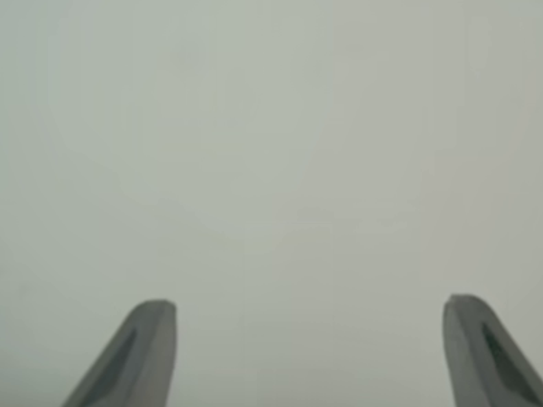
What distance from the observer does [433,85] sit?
17.12 inches

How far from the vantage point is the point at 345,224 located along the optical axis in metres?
0.47

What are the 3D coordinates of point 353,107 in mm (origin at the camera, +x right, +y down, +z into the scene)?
(54, -61, 445)

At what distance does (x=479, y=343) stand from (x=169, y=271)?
41.3 cm

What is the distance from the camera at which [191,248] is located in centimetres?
48.7

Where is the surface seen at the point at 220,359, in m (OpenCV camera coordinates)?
(-0.038, 0.118, 0.510)

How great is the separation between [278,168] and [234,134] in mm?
36

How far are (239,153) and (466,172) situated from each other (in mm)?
151

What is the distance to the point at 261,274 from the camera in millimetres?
486

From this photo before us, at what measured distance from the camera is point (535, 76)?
0.42 m

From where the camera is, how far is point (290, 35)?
0.44m

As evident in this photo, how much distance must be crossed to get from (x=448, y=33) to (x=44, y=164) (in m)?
0.28

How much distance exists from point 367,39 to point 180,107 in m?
0.13

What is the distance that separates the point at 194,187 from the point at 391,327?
0.17 metres

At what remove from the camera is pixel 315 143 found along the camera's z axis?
0.46m

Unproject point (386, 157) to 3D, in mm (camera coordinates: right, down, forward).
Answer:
(77, -30, 451)

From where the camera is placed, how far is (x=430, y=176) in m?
0.45

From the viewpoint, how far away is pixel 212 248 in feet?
1.59
